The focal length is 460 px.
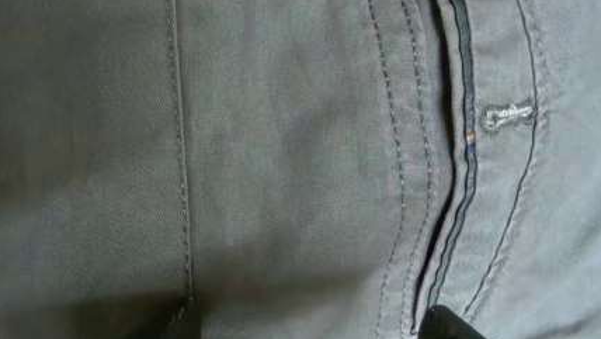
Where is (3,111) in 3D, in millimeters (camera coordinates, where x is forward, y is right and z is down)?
(111, -72, -14)

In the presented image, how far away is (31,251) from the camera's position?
0.388 feet

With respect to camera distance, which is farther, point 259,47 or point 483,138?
point 483,138

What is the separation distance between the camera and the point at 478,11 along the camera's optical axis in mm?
149

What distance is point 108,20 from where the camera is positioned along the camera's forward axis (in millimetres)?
115

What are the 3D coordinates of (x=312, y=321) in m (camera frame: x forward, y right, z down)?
(0.148, 0.004, 0.049)

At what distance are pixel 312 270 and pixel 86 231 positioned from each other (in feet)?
0.217

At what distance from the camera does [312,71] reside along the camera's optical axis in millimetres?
135

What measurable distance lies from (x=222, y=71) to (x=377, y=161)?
55mm

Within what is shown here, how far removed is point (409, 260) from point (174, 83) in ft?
0.313

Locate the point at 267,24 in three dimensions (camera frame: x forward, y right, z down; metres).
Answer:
(0.129, -0.009, -0.041)

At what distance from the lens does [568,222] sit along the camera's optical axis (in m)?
0.181

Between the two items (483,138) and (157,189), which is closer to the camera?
(157,189)

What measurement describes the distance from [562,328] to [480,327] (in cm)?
4.6

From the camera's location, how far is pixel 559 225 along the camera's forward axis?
7.06 inches

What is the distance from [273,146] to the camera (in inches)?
5.30

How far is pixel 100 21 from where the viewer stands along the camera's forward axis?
11.4 centimetres

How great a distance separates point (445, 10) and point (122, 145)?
10.6 centimetres

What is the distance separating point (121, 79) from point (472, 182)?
0.117 metres

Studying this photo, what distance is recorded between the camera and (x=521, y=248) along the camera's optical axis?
6.83 inches

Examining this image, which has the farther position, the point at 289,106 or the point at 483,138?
the point at 483,138
